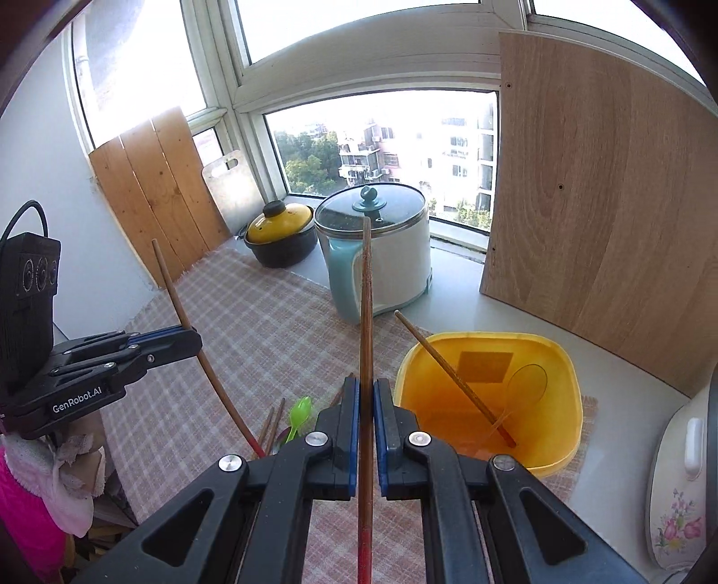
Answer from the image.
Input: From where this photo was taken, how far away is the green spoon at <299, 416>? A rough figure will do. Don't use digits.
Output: thirty-two centimetres
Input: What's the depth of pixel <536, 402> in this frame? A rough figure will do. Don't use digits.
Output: twenty-two centimetres
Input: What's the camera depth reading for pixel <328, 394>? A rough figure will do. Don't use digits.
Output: thirty-five centimetres
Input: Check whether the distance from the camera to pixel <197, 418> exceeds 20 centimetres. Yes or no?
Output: yes
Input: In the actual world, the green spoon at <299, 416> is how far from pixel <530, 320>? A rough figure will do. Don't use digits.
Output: thirty-seven centimetres
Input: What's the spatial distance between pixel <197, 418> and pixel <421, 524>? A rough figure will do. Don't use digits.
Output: thirty-four centimetres
